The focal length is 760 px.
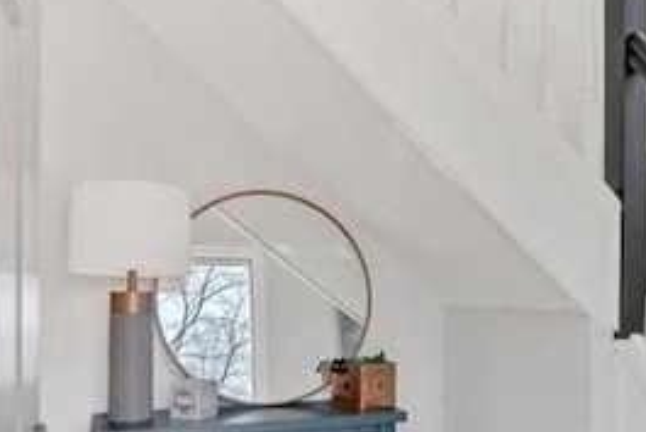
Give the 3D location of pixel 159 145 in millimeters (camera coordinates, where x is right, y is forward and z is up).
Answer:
(-488, 2442, 206)

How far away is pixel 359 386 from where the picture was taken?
7.61 feet

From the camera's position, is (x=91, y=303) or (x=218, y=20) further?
(x=91, y=303)

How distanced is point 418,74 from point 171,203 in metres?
0.76

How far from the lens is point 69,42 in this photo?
7.83 ft

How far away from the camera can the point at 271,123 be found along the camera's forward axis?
2.30m

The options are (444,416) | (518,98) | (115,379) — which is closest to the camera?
(518,98)

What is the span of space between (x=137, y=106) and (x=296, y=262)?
67 cm

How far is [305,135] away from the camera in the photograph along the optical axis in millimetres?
2187

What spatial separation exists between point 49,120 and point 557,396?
1.64 metres

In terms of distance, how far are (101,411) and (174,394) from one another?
0.22 meters

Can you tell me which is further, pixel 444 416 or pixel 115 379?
pixel 444 416

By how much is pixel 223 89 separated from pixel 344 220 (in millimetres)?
574

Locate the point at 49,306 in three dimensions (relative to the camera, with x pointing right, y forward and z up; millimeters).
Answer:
(-781, 2306, -272)

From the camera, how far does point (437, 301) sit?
2.64 m

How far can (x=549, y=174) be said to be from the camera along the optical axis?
183cm

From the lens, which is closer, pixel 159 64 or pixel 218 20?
pixel 218 20

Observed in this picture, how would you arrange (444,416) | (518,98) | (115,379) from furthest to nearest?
(444,416) > (115,379) > (518,98)

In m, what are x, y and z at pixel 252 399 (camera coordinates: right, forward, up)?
(-0.22, 2.41, -0.59)

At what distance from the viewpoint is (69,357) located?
2.31 m

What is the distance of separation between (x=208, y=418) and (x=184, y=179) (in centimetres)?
74

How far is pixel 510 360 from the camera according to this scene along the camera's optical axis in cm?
218

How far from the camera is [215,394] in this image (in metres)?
2.27
